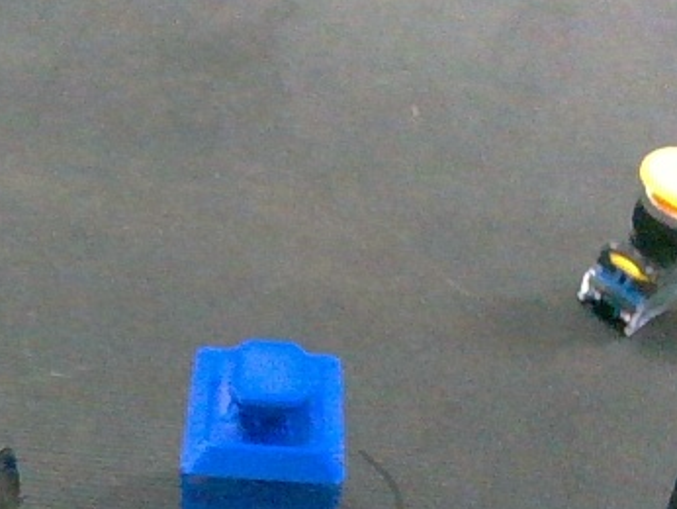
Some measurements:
The estimated depth of pixel (190,32) from the camera is 554 mm.
The estimated depth of pixel (339,102) from the camera is 504 mm.
The estimated depth of pixel (521,55) from the camera is 585 mm.
The estimated depth of pixel (34,259) from the camera is 362 mm.
The estimated depth of pixel (462,412) from the camera is 326 mm.
